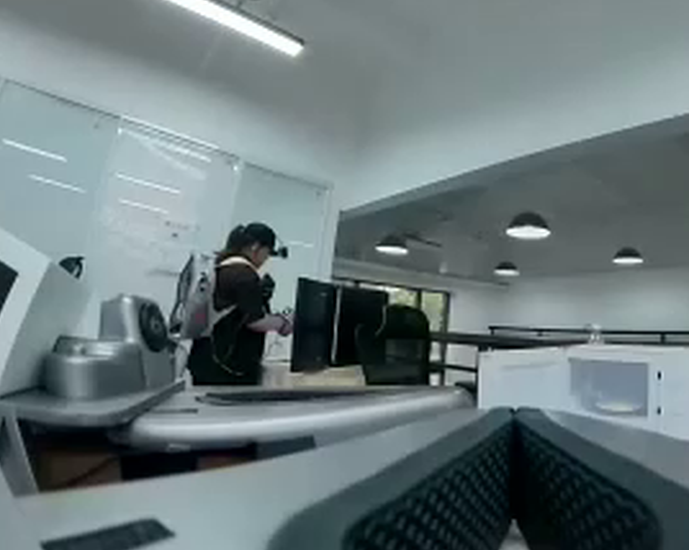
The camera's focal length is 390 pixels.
Looking at this photo, is point (523, 515) farther from the camera than point (448, 137)? Yes or no?
=> No.
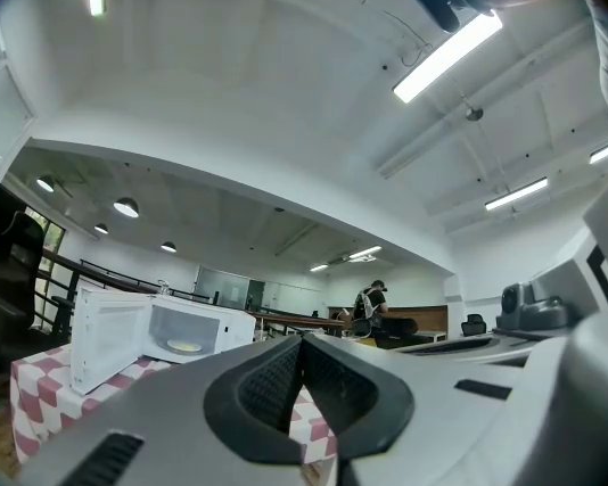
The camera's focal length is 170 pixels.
Looking at this photo, is point (215, 202) farther from the camera than point (212, 266)? Yes or no?
=> No.
